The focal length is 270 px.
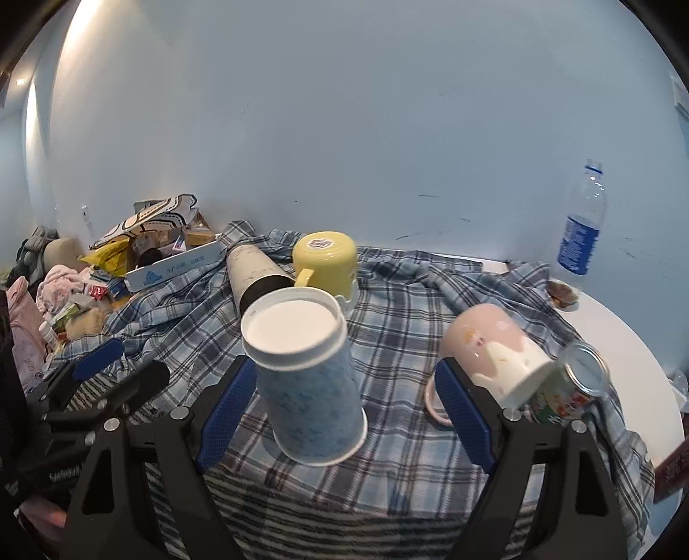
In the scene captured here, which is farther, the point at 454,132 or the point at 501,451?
the point at 454,132

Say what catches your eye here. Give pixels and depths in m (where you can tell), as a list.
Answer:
- pink mug (495, 353): 0.182 m
- plaid cloth (401, 310): 0.354 m
- tin can (569, 388)
- water bottle (579, 233)
- blue-and-white patterned paper cup (308, 379): 0.136 m

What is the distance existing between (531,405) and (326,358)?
22.6cm

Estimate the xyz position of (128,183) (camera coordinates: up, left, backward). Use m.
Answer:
(0.335, 0.689, -0.588)

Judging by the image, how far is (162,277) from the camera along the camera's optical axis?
38.2 cm

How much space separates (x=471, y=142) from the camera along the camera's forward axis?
1.173ft

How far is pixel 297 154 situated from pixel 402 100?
0.219 m

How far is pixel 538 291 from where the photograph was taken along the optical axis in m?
0.310

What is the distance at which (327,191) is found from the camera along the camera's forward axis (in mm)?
482

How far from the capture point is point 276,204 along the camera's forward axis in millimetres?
523

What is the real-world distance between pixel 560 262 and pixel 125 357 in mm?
651

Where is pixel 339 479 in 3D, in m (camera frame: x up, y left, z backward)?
(-0.157, 0.004, -0.176)

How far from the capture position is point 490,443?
0.201 ft

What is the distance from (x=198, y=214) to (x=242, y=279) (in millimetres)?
354

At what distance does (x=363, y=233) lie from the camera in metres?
0.510

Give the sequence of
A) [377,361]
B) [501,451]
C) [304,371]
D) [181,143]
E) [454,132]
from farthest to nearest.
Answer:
[181,143]
[454,132]
[377,361]
[304,371]
[501,451]

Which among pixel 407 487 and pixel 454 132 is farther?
pixel 454 132

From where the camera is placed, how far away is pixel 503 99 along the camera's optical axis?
293mm
